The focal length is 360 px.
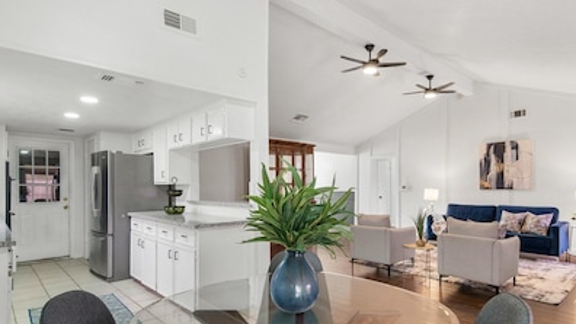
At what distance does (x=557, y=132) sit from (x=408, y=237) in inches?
148

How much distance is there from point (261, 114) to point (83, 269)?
372 cm

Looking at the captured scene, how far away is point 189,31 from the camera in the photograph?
10.3 ft

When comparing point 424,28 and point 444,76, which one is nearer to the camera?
point 424,28

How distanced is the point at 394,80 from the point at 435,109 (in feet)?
6.54

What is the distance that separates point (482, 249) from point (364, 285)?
7.11ft

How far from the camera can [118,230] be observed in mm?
4741

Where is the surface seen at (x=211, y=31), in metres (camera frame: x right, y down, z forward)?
(-0.63, -1.09, 3.25)

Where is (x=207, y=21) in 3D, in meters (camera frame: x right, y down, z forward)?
(-0.66, -1.17, 3.23)

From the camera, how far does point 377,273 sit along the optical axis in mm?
4816

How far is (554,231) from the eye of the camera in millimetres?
5224

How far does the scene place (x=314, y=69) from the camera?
5.65 metres

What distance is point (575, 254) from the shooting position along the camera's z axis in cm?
578

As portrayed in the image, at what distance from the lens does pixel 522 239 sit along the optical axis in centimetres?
548

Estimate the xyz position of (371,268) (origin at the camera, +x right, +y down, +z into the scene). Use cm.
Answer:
(126, 159, 518)

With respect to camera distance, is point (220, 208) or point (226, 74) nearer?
point (226, 74)

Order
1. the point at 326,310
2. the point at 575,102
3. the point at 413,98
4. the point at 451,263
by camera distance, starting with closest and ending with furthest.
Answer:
the point at 326,310, the point at 451,263, the point at 575,102, the point at 413,98

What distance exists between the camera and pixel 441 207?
7702 mm

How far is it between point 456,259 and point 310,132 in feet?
15.2

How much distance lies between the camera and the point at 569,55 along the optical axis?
388 cm

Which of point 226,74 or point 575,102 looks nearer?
point 226,74

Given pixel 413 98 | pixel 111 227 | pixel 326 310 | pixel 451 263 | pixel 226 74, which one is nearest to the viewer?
pixel 326 310

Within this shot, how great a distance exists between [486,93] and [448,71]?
1.36 metres
